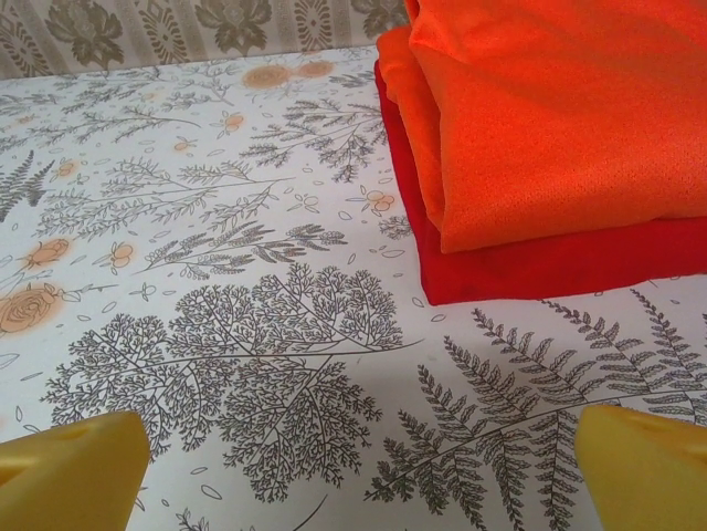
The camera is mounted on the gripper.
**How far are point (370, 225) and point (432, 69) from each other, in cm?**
8.2 centimeters

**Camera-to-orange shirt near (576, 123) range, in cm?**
16.2 centimeters

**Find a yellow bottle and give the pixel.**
I don't see the yellow bottle anywhere in the frame.

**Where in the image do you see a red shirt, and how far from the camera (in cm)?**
(530, 266), 18.7 centimeters

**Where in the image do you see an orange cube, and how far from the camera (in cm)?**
I can't find the orange cube in this picture.

